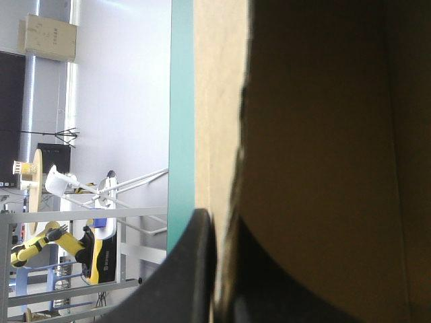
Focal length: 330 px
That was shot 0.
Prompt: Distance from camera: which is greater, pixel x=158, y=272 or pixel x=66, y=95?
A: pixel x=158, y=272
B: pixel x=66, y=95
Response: B: pixel x=66, y=95

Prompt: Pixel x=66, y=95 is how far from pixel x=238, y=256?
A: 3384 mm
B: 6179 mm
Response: B: 6179 mm

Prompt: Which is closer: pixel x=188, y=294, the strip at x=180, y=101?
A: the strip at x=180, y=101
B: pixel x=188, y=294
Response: B: pixel x=188, y=294

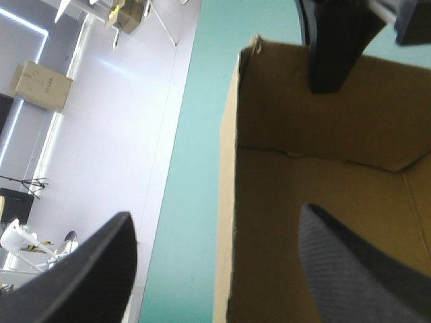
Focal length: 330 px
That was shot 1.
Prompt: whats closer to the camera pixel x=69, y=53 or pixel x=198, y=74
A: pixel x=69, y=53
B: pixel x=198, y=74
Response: B: pixel x=198, y=74

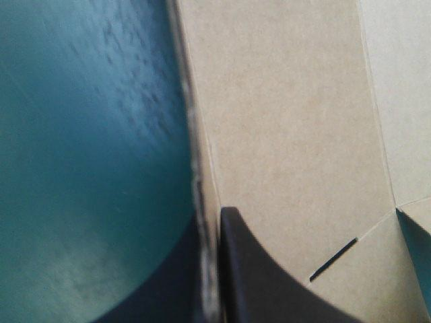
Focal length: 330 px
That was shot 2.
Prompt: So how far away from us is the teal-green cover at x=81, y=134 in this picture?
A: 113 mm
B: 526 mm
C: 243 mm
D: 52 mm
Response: C: 243 mm

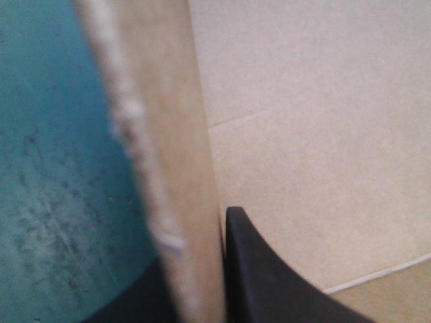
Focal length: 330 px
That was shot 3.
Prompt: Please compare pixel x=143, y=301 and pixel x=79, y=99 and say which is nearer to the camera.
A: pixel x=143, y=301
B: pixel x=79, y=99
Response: A: pixel x=143, y=301

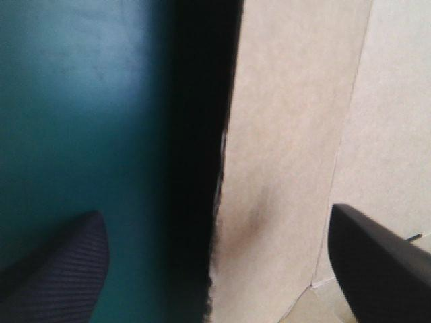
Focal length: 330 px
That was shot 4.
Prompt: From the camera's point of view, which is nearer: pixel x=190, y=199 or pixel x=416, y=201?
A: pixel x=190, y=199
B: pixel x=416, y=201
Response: A: pixel x=190, y=199

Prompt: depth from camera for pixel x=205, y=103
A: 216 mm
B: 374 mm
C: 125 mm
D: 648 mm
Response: C: 125 mm

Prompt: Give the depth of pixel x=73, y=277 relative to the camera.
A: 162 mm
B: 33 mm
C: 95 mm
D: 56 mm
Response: C: 95 mm

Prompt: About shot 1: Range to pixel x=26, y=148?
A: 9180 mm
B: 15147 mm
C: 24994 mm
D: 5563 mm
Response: D: 5563 mm

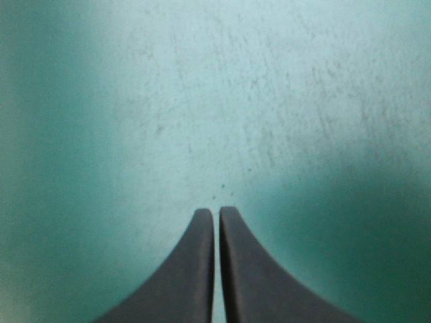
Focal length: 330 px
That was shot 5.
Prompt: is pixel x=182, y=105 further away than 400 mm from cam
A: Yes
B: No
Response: B: No

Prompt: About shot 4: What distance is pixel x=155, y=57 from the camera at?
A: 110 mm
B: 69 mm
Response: A: 110 mm

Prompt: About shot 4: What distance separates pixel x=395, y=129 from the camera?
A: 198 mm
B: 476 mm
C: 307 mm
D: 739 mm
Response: A: 198 mm

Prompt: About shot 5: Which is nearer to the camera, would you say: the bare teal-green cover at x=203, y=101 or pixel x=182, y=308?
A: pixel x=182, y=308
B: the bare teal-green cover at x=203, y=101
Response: A: pixel x=182, y=308

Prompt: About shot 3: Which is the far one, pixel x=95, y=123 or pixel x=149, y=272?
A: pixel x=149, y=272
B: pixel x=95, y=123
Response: B: pixel x=95, y=123

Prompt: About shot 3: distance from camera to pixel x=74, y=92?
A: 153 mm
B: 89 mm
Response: A: 153 mm

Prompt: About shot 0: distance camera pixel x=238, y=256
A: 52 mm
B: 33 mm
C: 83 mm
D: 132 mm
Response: C: 83 mm

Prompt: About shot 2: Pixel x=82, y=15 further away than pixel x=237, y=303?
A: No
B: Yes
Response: B: Yes

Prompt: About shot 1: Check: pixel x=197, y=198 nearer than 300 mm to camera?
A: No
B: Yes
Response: A: No

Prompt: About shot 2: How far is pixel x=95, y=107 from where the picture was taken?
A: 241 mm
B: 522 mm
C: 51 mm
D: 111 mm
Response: A: 241 mm

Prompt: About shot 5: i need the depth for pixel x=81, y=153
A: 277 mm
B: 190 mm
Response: A: 277 mm

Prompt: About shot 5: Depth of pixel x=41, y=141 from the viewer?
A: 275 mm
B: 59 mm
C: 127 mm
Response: A: 275 mm

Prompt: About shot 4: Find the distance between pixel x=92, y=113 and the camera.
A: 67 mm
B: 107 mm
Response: B: 107 mm

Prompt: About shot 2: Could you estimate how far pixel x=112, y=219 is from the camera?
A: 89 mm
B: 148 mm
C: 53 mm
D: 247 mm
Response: D: 247 mm

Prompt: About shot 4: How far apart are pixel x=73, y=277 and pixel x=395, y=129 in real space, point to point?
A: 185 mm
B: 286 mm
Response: A: 185 mm

